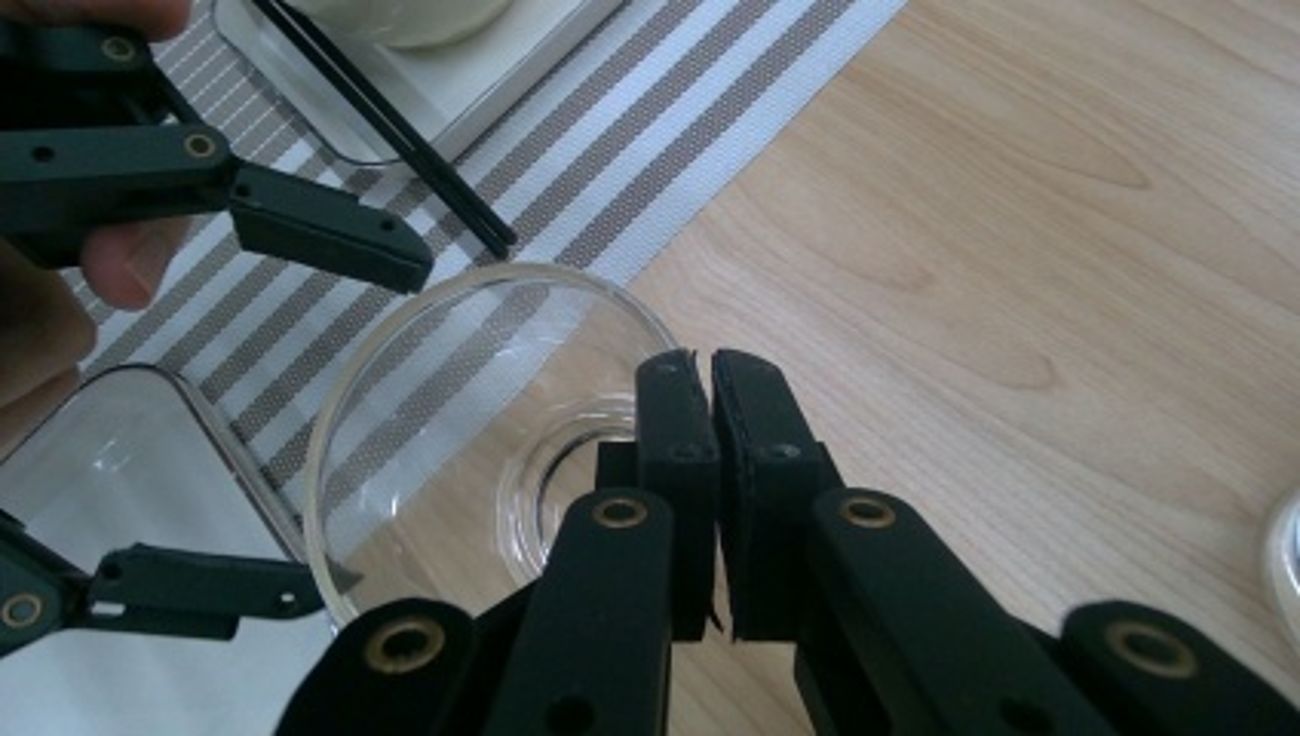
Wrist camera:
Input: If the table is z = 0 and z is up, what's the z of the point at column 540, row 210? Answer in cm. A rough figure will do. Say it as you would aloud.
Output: zero centimetres
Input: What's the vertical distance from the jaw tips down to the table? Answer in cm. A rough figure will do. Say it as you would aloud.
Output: eight centimetres
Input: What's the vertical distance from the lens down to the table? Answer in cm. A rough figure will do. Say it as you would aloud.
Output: nineteen centimetres
